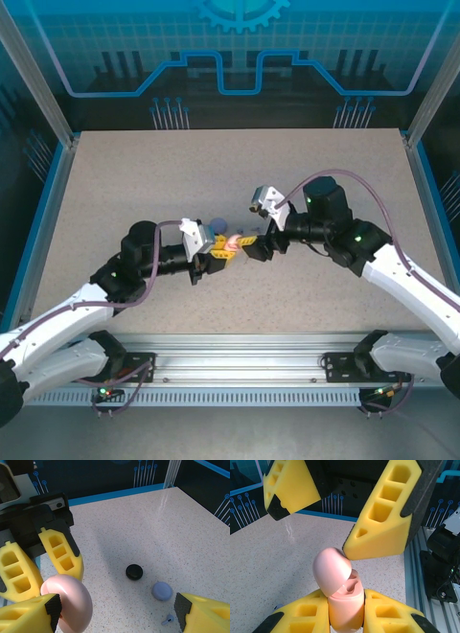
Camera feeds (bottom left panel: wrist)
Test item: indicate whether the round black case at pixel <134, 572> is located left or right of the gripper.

right

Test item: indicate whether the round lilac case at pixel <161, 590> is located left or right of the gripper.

right

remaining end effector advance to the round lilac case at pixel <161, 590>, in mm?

around 206 millimetres

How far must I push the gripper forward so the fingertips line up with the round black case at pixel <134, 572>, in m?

around 0.256 metres

